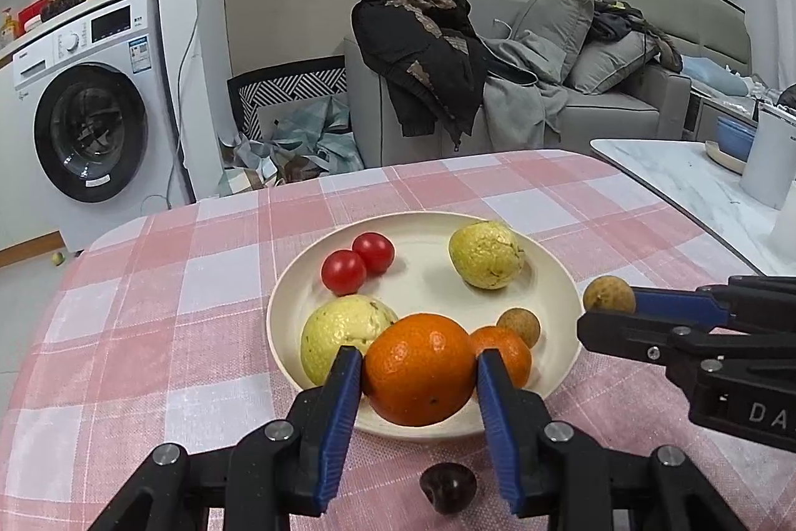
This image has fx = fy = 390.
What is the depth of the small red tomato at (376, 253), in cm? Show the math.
True span ≈ 3.5 cm
Edge pixels: (362, 234), (387, 268)
Apparent span = √((387 - 362)² + (268 - 234)²) = 42 px
Distance from the camera = focal length · true span / apparent span = 390 · 3.5 / 42 = 32.5 cm
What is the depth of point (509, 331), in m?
0.221
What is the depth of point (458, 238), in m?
0.299
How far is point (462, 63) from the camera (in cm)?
111.6
